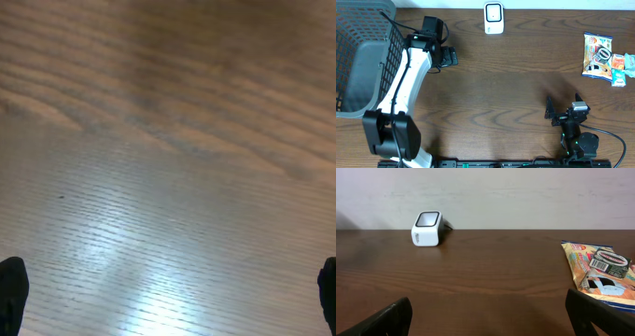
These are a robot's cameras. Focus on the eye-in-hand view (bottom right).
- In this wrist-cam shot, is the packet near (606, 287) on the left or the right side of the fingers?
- Right
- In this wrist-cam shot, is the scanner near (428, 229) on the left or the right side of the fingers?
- Left
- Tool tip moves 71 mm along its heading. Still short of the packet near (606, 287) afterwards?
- Yes
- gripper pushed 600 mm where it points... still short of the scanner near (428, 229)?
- No
